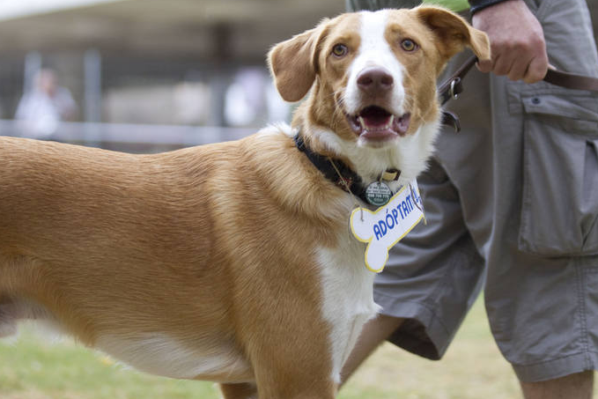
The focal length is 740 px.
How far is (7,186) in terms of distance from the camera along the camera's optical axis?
6.98 ft

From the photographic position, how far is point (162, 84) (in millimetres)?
20028

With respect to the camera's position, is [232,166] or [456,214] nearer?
[232,166]

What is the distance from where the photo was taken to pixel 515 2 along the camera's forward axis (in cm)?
243

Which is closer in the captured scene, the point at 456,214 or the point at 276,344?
the point at 276,344

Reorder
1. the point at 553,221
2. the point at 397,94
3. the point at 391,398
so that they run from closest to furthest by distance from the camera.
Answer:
1. the point at 397,94
2. the point at 553,221
3. the point at 391,398

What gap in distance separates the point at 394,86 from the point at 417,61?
0.22 metres

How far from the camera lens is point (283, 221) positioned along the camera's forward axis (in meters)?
2.28

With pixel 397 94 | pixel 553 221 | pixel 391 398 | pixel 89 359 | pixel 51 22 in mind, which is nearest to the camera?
pixel 397 94

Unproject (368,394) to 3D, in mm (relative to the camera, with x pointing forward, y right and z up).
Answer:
(4092, 384, -1073)

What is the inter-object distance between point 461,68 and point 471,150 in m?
0.34

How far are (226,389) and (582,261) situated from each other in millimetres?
1334

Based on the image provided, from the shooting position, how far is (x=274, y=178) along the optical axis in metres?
2.34

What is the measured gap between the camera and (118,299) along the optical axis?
2261 millimetres

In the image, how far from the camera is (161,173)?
93.1 inches

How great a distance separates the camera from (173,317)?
7.52 ft

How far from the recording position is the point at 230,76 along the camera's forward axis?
17.7 metres

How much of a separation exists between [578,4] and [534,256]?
0.91 m

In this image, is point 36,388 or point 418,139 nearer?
point 418,139

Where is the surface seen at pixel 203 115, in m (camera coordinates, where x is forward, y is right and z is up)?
(20.41, -2.61, 2.30)

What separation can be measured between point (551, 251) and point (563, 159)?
0.32m

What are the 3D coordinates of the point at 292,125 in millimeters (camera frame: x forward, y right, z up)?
(2504, -21, 250)

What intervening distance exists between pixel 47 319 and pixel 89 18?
21263 mm
